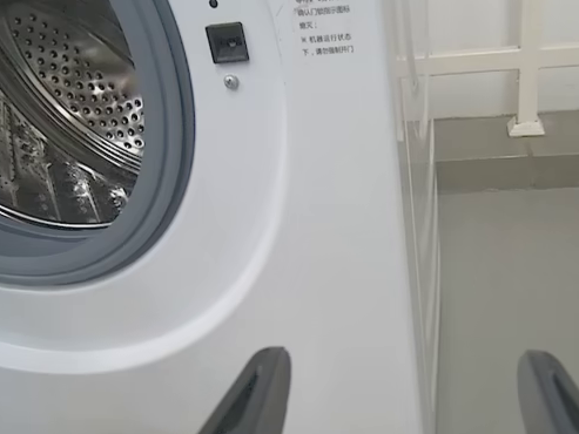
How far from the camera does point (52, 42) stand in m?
0.74

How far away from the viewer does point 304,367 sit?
44.9 centimetres

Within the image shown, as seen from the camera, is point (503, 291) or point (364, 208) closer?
point (364, 208)

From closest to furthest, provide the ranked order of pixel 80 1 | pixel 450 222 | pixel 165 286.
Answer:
pixel 165 286 → pixel 80 1 → pixel 450 222

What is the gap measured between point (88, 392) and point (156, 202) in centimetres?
20.4

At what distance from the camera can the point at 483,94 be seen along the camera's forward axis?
45.33 inches

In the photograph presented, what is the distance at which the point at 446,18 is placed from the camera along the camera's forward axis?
1.08 metres

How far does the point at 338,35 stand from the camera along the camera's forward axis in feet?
1.05

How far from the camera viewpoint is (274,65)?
0.35m

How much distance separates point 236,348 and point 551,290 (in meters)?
0.54

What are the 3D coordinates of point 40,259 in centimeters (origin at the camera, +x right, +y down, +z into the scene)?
(-19.0, 3.5, 48.1)

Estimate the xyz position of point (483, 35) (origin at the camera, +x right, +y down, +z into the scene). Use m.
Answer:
(0.367, -0.346, 1.092)

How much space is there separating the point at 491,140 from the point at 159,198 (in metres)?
0.84

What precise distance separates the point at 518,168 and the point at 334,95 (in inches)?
31.78

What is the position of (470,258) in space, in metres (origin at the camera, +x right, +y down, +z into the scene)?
(0.289, 0.066, 0.904)

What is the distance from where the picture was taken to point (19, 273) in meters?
0.49

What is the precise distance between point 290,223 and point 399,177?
0.08 m

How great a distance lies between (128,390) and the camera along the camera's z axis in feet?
1.66

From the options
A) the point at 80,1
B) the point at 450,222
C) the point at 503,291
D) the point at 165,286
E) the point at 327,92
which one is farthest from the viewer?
the point at 450,222

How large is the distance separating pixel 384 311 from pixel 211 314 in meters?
0.13

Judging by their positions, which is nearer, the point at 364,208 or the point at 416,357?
the point at 364,208

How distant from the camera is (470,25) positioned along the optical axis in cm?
109.1

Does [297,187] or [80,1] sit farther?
[80,1]
